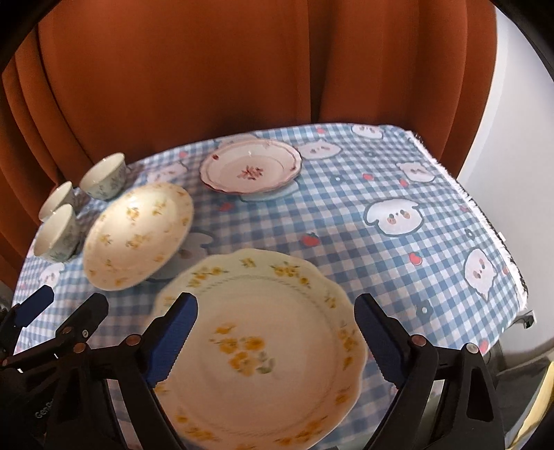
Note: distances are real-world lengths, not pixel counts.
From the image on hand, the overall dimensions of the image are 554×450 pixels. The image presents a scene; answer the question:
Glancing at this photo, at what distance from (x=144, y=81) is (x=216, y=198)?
328 millimetres

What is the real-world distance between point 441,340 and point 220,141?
0.56 meters

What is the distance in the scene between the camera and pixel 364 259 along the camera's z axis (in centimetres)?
26.0

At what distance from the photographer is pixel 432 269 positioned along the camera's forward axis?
24.2 centimetres

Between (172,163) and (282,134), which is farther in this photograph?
(282,134)

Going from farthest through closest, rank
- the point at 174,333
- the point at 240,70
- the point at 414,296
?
1. the point at 240,70
2. the point at 414,296
3. the point at 174,333

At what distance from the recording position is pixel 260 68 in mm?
349

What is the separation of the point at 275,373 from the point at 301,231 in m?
0.18

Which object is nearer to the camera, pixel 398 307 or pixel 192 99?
pixel 398 307

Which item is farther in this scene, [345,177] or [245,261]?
[345,177]

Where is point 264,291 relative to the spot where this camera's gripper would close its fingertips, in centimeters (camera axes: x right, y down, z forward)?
(-1.3, 2.1, 9.4)

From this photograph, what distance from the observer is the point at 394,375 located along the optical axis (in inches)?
2.39

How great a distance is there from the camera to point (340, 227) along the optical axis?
293 millimetres

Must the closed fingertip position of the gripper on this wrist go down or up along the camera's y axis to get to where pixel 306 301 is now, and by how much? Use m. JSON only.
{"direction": "down", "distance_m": 0.029}

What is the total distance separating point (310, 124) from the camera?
0.50 m

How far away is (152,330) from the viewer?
0.239 ft

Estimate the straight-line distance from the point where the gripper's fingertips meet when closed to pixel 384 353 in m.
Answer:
0.07

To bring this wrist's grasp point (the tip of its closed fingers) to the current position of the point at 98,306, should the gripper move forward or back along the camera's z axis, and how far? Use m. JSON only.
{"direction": "back", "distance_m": 0.025}

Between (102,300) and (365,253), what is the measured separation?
0.29 metres

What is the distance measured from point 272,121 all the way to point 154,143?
0.30m

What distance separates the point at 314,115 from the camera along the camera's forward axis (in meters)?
0.49

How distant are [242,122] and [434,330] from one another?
550mm

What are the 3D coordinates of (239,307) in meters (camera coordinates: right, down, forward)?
(-0.038, 0.075, 0.217)

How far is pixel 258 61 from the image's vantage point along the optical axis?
1.097ft

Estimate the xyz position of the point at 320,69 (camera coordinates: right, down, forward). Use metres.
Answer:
(0.108, -0.403, 0.385)

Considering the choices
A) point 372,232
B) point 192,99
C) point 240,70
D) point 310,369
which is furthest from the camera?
point 192,99

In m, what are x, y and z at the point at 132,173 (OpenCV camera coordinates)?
(-0.353, -0.158, 0.423)
